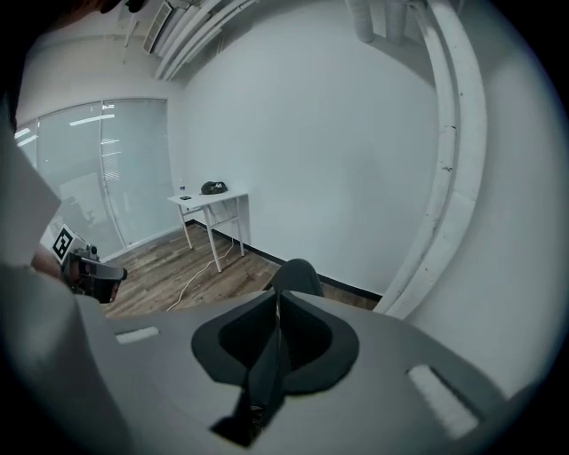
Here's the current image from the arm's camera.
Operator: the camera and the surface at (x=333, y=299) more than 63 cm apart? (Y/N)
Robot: Y.
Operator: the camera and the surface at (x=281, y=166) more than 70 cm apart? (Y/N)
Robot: Y.
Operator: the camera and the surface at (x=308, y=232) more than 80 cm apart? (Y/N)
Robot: Y.
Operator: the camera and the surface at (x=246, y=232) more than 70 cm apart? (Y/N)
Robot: Y.
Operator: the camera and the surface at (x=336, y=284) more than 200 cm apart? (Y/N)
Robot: N.
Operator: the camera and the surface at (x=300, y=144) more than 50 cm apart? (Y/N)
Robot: Y.
